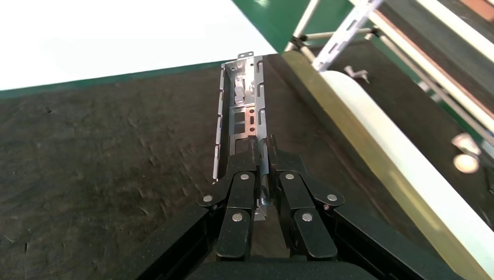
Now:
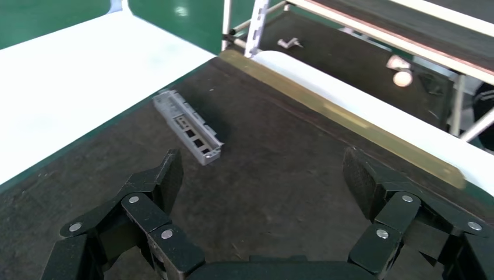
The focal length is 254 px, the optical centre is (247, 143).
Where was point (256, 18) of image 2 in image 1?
[343, 31]
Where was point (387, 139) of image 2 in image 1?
[462, 260]
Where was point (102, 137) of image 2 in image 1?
[87, 96]
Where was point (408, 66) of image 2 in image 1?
[477, 152]
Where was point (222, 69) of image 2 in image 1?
[281, 71]
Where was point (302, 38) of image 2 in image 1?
[372, 74]
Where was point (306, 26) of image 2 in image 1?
[380, 63]
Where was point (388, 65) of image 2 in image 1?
[455, 141]
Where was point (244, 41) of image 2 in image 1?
[314, 51]
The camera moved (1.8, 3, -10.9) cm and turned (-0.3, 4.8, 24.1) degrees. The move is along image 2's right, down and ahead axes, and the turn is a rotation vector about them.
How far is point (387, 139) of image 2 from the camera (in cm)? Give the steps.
In image 1: (462, 260)
Lens distortion: small
With the camera's turn undone = (462, 260) rotated by (0.3, -4.8, -24.1) degrees = (454, 164)
Shift in x = 454 − 387 = 67 px
Pixels from centre = 454 − 247 = 207 px
Depth = (focal length × move right − pixels from centre × move ahead) ÷ shift = (254 × 1.8 − 207 × (-10.9)) ÷ 67 = (457.2 − (-2256.3)) ÷ 67 = 2713.5 ÷ 67 = 40.5 cm
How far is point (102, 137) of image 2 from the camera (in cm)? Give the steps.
In image 1: (87, 96)
Lens distortion: small
With the camera's turn undone = (87, 96) rotated by (0.3, -4.8, -24.1) degrees = (50, 170)
Shift in x = 50 − 102 = -52 px
Pixels from centre = 50 − 247 = -197 px
Depth = (focal length × move right − pixels from centre × move ahead) ÷ shift = (254 × 1.8 − (-197) × (-10.9)) ÷ (-52) = (457.2 − 2147.3) ÷ (-52) = -1690.1 ÷ (-52) = 32.5 cm
